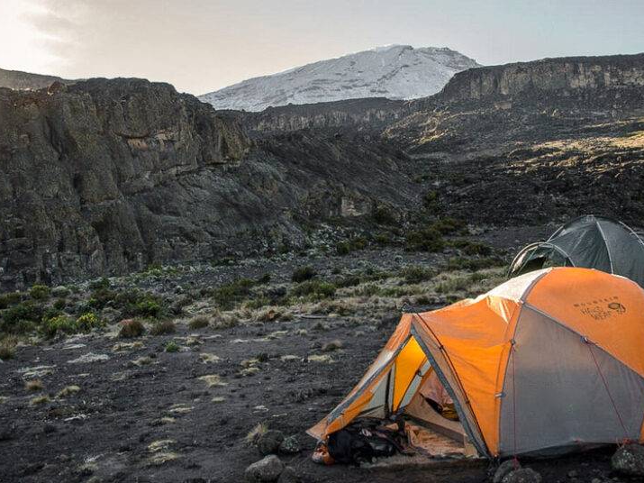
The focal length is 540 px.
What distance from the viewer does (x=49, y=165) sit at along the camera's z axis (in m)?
24.5

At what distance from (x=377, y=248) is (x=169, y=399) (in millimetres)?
26946

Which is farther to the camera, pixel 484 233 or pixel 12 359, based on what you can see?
pixel 484 233

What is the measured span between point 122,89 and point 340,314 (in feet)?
72.3

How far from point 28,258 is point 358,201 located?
25.9m

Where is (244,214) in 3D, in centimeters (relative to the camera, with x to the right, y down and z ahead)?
(-475, -163, 3307)

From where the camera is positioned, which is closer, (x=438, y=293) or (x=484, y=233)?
(x=438, y=293)

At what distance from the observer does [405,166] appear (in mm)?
64642

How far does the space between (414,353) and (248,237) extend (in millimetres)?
25656

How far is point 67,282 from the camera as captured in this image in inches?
882

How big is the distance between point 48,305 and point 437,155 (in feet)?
215

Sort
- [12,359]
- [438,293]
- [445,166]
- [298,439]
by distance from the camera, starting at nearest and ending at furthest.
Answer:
1. [298,439]
2. [12,359]
3. [438,293]
4. [445,166]

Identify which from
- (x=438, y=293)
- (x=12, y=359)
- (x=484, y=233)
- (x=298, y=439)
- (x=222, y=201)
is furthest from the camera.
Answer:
(x=484, y=233)

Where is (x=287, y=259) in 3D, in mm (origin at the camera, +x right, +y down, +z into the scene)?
(-1913, 990, 30213)

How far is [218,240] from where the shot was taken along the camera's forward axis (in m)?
30.3

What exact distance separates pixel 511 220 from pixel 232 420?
1606 inches

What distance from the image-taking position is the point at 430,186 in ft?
193

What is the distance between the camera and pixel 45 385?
9522 millimetres

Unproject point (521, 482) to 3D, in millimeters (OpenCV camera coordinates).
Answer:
(1736, 2090, 4603)

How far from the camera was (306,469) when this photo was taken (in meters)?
5.45

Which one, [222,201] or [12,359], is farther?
[222,201]

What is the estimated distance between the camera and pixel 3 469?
5.99 metres

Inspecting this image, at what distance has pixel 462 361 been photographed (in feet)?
18.9
